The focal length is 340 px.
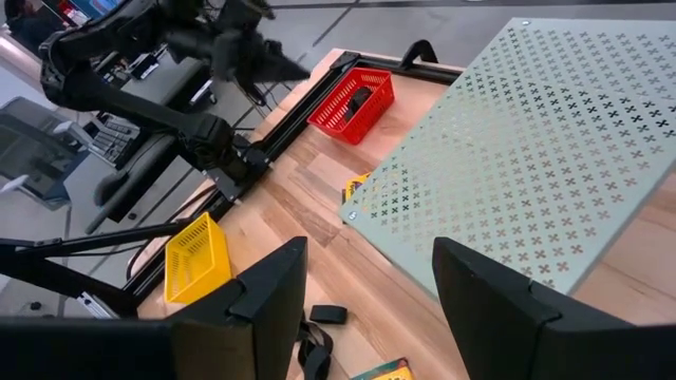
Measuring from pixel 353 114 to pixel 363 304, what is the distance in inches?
14.57

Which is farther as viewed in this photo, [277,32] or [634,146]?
[277,32]

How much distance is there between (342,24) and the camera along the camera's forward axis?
321.4 cm

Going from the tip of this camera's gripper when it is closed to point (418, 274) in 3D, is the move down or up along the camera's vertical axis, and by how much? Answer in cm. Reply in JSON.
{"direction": "down", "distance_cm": 5.1}

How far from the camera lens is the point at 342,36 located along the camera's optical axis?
120.59 inches

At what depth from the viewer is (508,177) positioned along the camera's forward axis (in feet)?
0.969

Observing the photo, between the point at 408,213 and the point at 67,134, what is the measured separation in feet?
12.425

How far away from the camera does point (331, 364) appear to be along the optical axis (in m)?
0.429

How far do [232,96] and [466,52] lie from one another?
2.218 m

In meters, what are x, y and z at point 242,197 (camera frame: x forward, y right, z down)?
(0.753, -0.211, 0.013)

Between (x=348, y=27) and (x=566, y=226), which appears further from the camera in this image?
(x=348, y=27)

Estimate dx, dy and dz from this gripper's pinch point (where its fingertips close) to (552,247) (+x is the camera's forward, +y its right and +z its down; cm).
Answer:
(13.7, 14.4, 2.1)

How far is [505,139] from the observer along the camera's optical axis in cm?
31.9

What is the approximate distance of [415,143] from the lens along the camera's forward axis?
0.379 m

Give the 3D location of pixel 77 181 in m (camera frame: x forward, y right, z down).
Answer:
(1.249, -0.957, -0.041)

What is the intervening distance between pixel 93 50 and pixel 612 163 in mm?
673

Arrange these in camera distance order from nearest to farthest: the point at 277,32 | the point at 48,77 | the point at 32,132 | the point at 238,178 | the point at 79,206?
1. the point at 48,77
2. the point at 238,178
3. the point at 79,206
4. the point at 32,132
5. the point at 277,32

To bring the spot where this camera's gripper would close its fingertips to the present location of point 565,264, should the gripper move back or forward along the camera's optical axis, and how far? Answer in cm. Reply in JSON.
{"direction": "forward", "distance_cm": 12.6}

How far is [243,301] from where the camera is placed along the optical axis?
0.064 m

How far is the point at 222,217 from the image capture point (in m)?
0.749

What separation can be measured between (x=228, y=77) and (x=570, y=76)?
375mm

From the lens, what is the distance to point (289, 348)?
8.6 centimetres

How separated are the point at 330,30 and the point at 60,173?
2.782m

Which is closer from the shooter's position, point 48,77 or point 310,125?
point 48,77

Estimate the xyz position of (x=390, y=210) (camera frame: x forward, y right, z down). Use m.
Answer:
(0.342, 0.051, 0.018)

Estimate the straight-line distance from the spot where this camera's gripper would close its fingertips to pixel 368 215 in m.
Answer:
0.245

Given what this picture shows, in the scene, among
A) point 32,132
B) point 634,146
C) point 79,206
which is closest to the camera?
point 634,146
